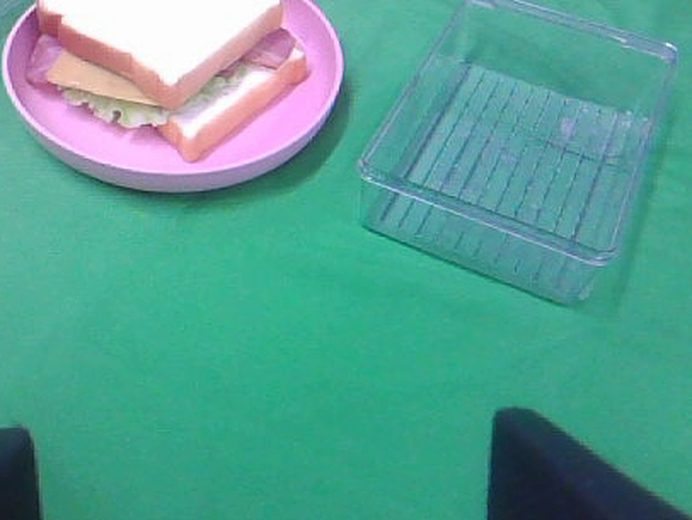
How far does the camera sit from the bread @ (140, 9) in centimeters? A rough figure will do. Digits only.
51
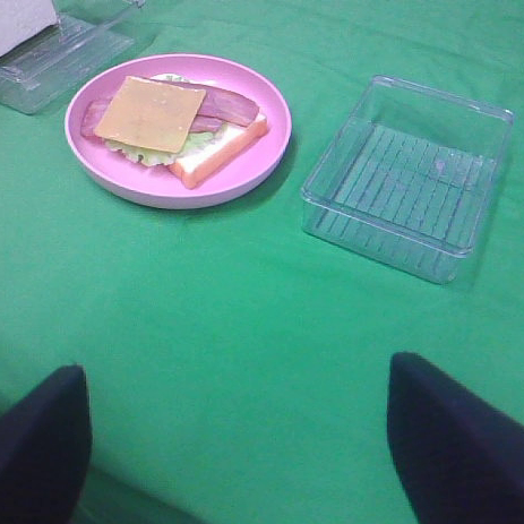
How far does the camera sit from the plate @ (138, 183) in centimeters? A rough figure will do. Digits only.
49
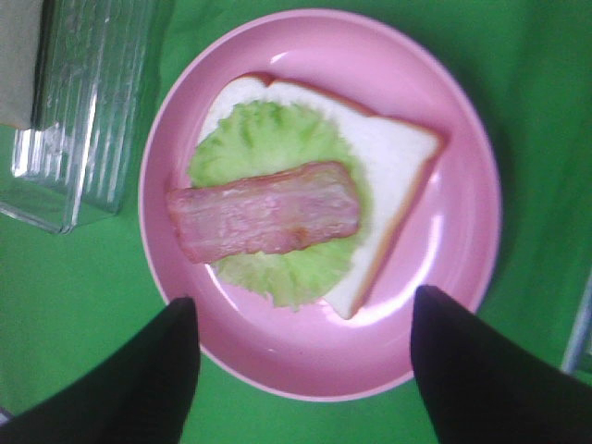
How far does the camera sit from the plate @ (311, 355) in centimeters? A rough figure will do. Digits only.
27
